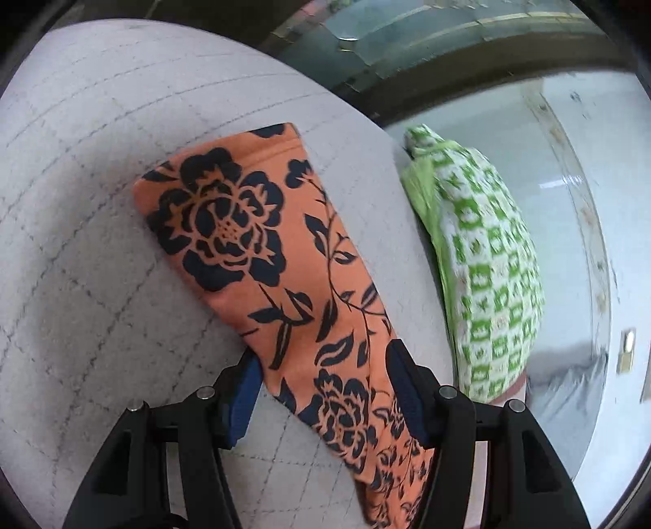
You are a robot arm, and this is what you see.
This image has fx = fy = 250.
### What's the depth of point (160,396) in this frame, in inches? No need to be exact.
~3 inches.

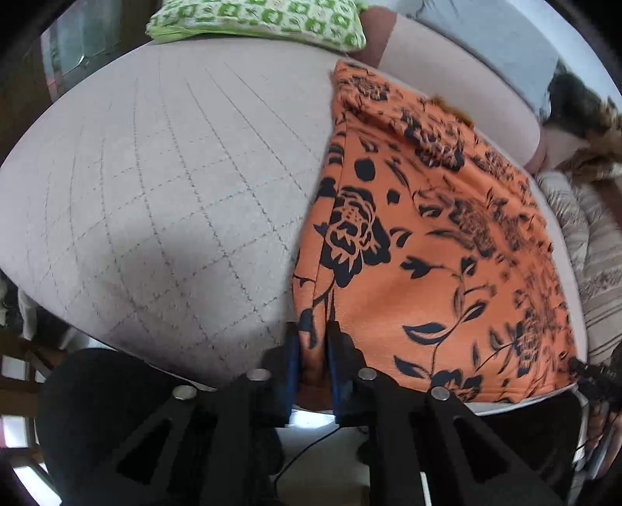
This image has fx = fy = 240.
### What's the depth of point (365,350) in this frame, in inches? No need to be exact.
~5 inches.

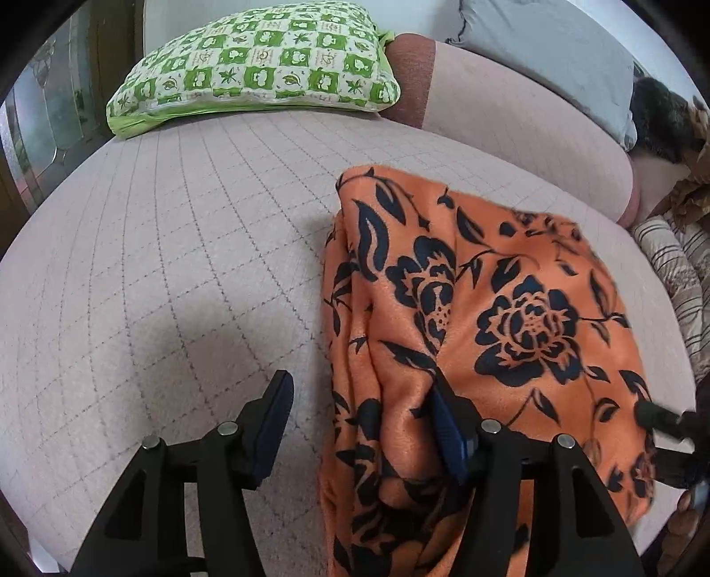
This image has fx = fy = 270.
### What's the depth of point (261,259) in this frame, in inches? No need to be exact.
~7 inches.

